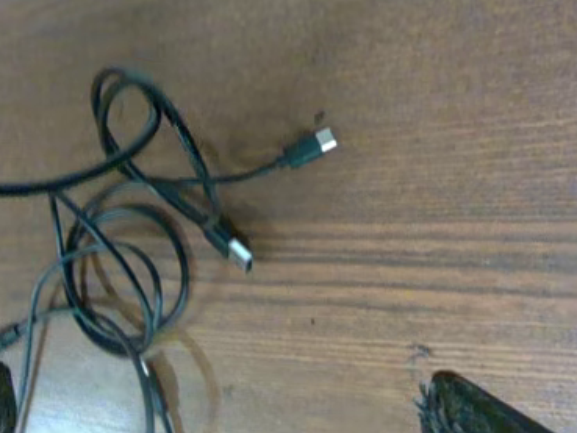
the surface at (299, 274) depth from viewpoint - 9.2 inches.
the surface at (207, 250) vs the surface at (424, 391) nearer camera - The surface at (424, 391).
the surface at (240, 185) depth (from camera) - 9.7 inches.
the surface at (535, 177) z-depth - 8.2 inches.
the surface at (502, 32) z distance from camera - 8.5 inches.
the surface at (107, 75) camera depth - 10.9 inches.
